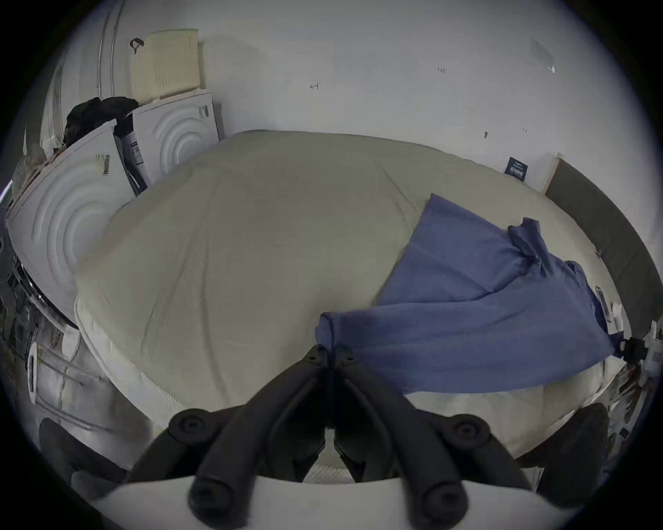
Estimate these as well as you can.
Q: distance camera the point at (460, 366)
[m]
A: about 0.154 m
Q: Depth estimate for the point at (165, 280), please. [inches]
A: about 8.6 in
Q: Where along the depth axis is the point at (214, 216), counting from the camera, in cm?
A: about 31.9 cm
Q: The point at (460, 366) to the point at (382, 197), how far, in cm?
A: about 32.3 cm
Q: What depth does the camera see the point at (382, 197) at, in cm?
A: about 36.9 cm
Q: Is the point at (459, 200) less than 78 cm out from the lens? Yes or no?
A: yes
